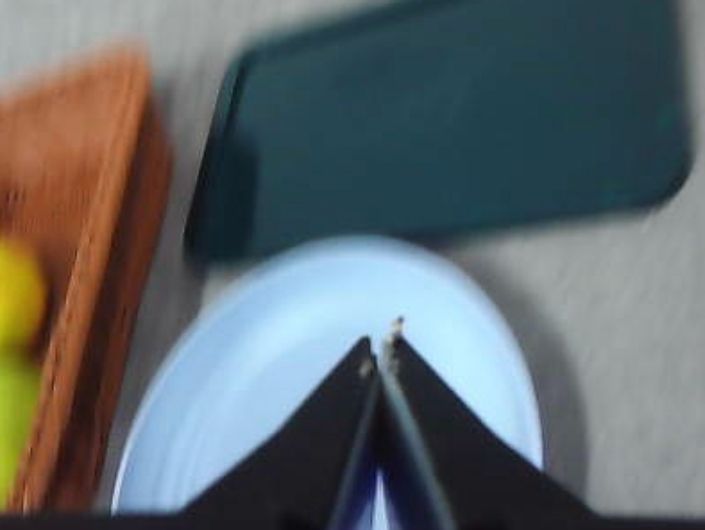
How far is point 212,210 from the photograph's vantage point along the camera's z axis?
44.5 centimetres

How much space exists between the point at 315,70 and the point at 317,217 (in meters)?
0.095

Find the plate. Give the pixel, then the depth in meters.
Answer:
[280,348], 0.385 meters

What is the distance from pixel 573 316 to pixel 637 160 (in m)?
0.068

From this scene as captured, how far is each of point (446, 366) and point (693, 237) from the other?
0.108 metres

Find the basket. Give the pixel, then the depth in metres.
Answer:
(29, 206), 0.541 metres

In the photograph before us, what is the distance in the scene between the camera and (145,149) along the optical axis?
1.449ft

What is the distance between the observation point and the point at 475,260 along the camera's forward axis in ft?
1.144

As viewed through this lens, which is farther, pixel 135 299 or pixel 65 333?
pixel 135 299

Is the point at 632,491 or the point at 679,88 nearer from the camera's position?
the point at 632,491

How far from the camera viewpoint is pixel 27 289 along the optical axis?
46.8 centimetres

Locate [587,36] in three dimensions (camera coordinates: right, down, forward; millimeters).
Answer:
(106, -102, 353)

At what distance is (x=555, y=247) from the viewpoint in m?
0.331

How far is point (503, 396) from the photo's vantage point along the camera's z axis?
0.997ft

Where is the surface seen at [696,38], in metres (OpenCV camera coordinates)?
(0.145, -0.095, 0.330)

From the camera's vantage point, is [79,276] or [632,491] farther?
[79,276]

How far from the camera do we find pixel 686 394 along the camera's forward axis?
0.283 meters

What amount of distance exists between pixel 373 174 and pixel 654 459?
0.181 metres

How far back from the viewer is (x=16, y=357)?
0.459 m
